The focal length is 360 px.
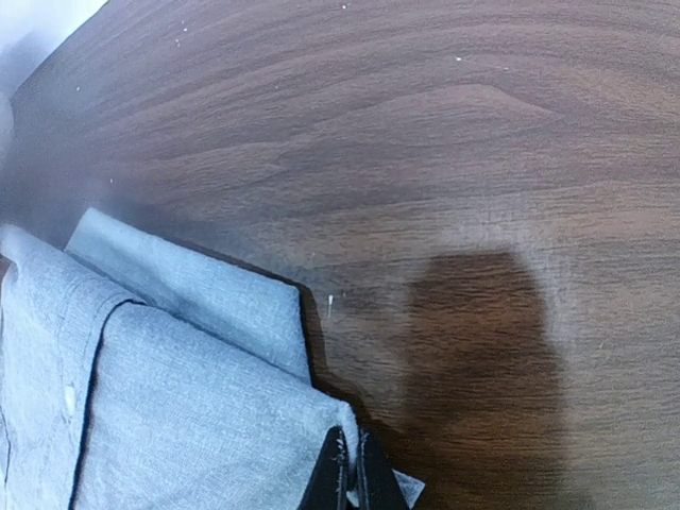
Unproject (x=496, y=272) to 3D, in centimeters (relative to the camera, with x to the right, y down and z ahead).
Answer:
(4.1, 0.5, 9.2)

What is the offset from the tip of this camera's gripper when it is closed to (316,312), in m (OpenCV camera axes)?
(-0.011, -0.036, 0.016)

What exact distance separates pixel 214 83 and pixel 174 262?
8.9 centimetres

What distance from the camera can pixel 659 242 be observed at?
7.5 centimetres

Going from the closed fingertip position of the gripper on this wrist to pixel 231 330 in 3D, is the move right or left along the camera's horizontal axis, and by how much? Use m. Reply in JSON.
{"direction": "left", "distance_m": 0.037}

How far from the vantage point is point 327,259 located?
110 mm

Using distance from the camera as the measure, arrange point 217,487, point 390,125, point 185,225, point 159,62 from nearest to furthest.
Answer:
point 217,487 → point 390,125 → point 185,225 → point 159,62

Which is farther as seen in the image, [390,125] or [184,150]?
[184,150]

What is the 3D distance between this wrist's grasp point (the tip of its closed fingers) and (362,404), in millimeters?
13

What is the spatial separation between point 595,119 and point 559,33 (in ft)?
0.122

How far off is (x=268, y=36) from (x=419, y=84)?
0.081m

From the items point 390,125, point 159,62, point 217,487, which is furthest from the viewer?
point 159,62

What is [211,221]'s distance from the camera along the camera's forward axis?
131mm

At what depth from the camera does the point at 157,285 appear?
4.76 inches

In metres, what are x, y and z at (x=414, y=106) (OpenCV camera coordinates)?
(0.023, -0.048, 0.110)

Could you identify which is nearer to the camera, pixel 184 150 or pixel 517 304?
pixel 517 304

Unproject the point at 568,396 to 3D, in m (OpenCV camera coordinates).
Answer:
(0.059, 0.038, 0.078)

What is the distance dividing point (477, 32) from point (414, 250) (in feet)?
0.272

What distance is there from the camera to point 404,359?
0.316 feet

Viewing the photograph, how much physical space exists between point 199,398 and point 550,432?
0.325 feet

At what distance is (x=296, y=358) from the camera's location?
104mm

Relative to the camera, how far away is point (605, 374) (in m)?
0.075

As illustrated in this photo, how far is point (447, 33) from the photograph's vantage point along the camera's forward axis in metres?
0.110

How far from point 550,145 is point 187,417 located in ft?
0.443

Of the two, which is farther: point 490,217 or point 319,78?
point 319,78

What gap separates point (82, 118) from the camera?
8.13 inches

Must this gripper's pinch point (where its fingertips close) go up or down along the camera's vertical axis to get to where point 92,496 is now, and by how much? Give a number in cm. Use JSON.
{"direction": "down", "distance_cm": 4.9}
